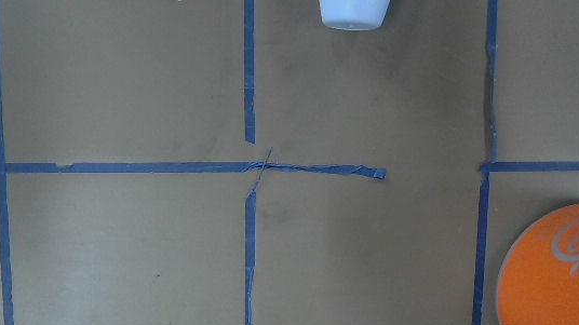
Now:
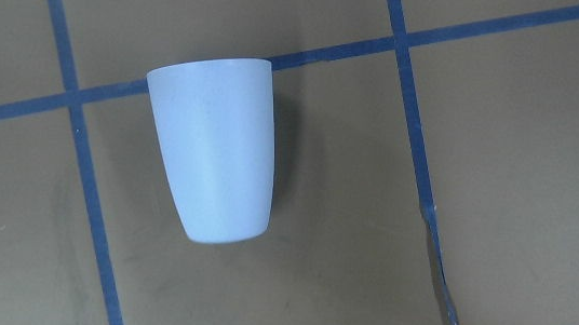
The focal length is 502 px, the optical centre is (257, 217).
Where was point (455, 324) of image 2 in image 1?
[493, 137]
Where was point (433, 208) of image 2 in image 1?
[495, 47]
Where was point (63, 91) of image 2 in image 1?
out of view
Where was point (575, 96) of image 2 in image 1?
out of view
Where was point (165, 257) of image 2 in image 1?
[294, 46]
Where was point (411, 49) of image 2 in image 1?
out of view
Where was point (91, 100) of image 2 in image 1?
out of view
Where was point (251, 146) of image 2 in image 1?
out of view
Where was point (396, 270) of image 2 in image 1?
[459, 88]
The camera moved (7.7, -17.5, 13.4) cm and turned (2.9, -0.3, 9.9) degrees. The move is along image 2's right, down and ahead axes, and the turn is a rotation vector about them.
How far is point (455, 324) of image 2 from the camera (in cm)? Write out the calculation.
In image 1: (493, 137)
Lens distortion: small
Without the rotation = (493, 137) rotated by (-2.9, 0.3, -9.9) degrees = (479, 123)
Shift in y = 123 - 324 = -201 px
Pixels from centre = 123 - 217 = -94 px
Depth = (focal length × move down - pixels from centre × move ahead) / shift = (502 × (-17.5) - (-94) × 13.4) / (-201) = (-8785 - (-1259.6)) / (-201) = -7525.4 / (-201) = 37.4 cm
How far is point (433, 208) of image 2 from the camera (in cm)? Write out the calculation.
In image 1: (495, 47)
Lens distortion: small
Without the rotation = (495, 47) rotated by (-2.9, 0.3, -9.9) degrees = (464, 37)
Shift in y = 37 - 208 = -171 px
Pixels from centre = 37 - 217 = -180 px
Depth = (focal length × move down - pixels from centre × move ahead) / shift = (502 × (-17.5) - (-180) × 13.4) / (-171) = (-8785 - (-2412)) / (-171) = -6373 / (-171) = 37.3 cm
